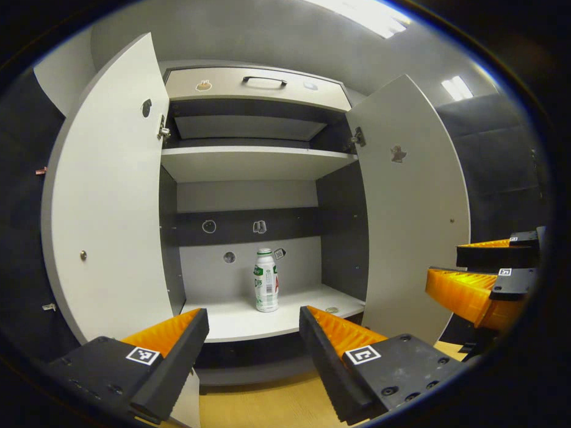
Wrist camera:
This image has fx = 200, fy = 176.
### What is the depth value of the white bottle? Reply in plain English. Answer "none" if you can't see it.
I'd say 48.1 cm.

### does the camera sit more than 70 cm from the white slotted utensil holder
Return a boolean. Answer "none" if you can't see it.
none

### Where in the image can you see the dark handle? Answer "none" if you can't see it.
column 264, row 78

